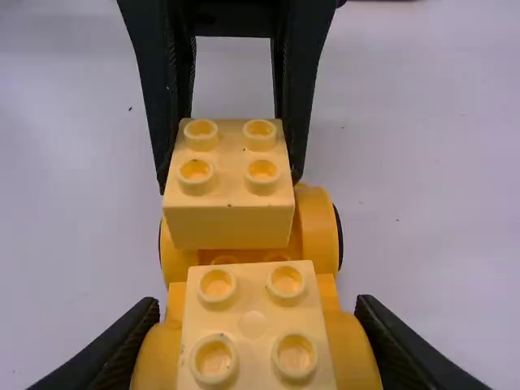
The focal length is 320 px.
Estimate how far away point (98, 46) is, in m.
0.268
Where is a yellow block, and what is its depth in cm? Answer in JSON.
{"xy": [228, 199], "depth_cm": 8.0}
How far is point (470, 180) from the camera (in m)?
0.164
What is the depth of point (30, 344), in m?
0.106
